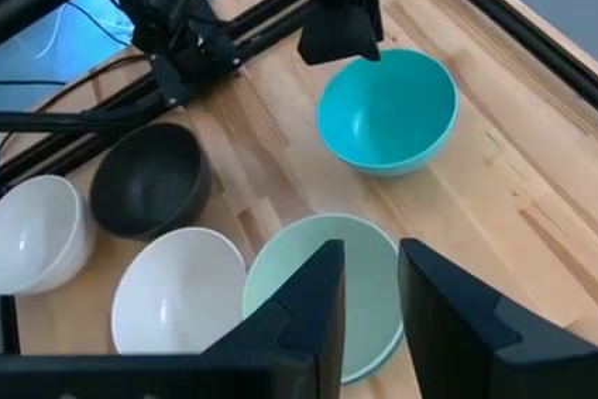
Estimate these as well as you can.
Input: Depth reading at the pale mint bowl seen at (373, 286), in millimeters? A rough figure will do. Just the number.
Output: 441
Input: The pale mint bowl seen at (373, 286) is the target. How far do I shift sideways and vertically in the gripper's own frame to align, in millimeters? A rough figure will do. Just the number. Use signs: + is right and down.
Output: (27, 195)
